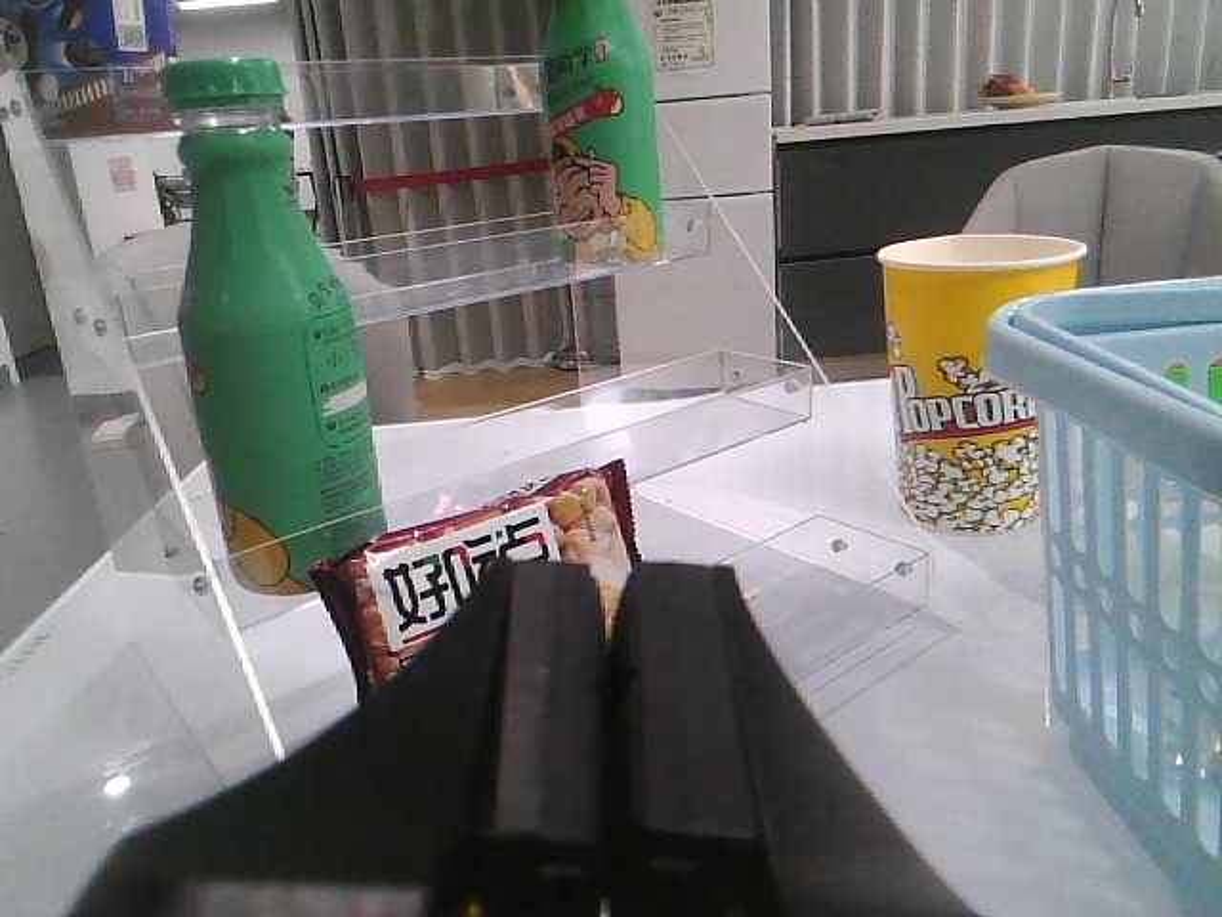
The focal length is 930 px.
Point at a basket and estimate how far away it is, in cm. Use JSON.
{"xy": [1114, 362], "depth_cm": 29.8}
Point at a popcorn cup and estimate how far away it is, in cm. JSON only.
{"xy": [965, 428], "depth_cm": 57.8}
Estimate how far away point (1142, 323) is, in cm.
40.1
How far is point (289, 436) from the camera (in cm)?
36.4
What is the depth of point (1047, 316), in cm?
39.0
